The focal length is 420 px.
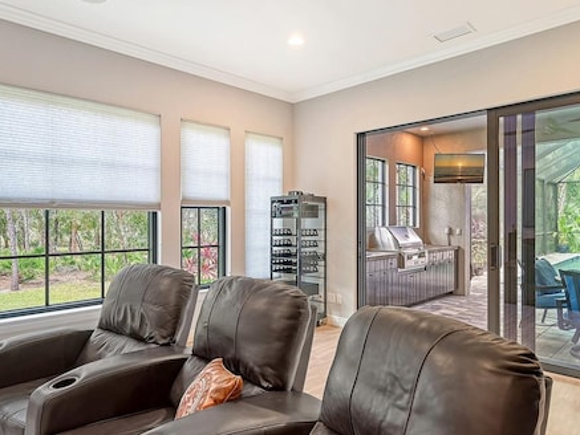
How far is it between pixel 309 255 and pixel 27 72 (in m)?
3.44

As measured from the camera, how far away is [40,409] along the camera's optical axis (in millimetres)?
1666

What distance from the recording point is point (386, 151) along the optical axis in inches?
273

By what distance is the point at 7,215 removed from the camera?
3.42 meters

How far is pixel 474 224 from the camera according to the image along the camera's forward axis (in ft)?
27.7

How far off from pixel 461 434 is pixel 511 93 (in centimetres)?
348

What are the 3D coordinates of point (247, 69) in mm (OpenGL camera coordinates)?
(-466, 1621, -4603)

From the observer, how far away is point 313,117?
5404 mm

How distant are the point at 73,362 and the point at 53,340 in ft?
0.60

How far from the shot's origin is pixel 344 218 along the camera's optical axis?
16.7ft

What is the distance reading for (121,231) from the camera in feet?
13.4

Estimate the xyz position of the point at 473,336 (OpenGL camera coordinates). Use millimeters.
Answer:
(500, -324, -1146)

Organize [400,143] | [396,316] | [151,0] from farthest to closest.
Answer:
[400,143]
[151,0]
[396,316]

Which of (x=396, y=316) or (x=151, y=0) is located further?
(x=151, y=0)

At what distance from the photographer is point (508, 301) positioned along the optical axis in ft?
12.3

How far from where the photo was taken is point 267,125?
5.30 m

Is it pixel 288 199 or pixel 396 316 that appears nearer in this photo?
pixel 396 316

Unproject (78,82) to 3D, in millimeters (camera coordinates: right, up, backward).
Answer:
(-1855, 1184, -3681)

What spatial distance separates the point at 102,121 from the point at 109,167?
1.40 ft

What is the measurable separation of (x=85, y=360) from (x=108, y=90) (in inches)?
98.6

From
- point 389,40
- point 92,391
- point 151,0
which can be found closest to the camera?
point 92,391

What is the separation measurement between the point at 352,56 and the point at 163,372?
3466 mm

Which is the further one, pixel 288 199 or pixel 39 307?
pixel 288 199
